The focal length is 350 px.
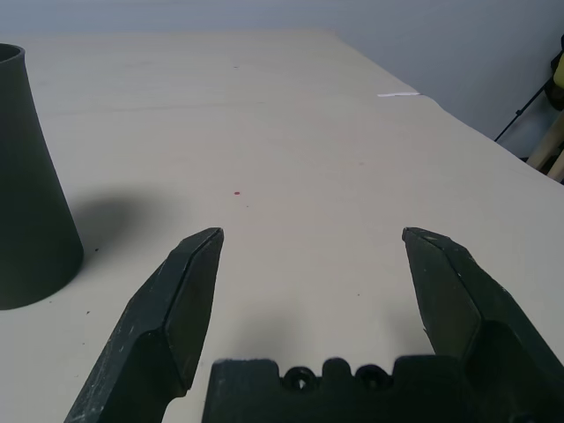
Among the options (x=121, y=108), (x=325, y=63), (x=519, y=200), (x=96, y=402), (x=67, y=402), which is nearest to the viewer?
(x=96, y=402)

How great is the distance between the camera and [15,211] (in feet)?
0.542

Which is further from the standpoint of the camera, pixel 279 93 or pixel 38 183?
pixel 279 93

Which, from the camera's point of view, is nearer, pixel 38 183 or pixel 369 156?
pixel 38 183

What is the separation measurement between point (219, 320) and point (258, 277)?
0.113 ft

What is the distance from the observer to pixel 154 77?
20.98 inches

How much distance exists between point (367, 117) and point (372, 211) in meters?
0.193

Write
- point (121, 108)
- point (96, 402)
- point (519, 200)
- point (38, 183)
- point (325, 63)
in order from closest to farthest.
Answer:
point (96, 402), point (38, 183), point (519, 200), point (121, 108), point (325, 63)

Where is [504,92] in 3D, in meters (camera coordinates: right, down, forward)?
(1.153, -0.608, 1.774)

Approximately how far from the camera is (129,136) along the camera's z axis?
0.355 metres

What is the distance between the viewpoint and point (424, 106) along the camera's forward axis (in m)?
0.446

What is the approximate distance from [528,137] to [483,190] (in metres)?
2.152

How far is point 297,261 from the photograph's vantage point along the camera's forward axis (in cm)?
20.7

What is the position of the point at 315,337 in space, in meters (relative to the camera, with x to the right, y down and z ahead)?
(0.017, 0.060, 0.165)

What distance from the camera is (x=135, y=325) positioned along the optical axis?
0.077 meters

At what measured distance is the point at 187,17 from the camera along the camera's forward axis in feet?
4.387

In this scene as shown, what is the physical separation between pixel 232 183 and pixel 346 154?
115mm

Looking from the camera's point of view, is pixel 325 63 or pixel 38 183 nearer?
pixel 38 183

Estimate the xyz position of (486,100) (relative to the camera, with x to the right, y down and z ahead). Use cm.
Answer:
(105.7, -57.1, 177.3)

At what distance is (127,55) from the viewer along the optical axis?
2.192ft

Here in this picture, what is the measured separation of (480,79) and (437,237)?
1965 mm

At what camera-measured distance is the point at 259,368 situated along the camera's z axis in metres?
0.064

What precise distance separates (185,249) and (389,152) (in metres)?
0.274
